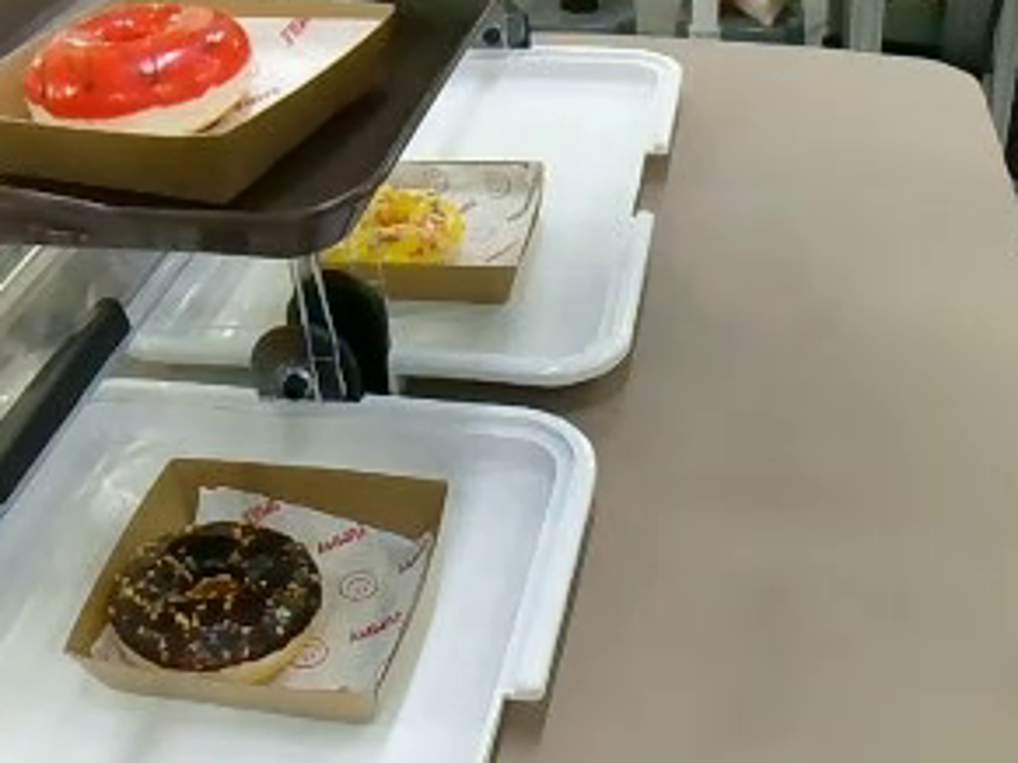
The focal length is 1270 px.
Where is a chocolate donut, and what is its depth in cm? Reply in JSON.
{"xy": [218, 600], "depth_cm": 53.7}
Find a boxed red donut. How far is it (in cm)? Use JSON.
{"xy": [180, 103], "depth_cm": 43.4}
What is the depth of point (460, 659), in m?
0.536
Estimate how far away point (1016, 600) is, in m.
0.554
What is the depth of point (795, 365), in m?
0.690
